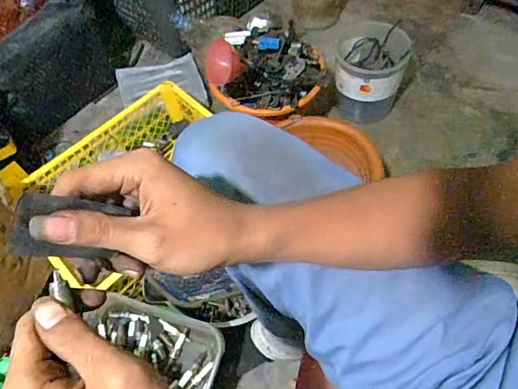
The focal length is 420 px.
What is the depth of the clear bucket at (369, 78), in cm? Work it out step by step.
Edge pixels: (371, 20), (371, 123)
True size ≈ 25.2 cm
Apparent size = 123 − 20 = 103 px
Distance = focal length × true size / apparent size = 420 × 25.2 / 103 = 102.8 cm
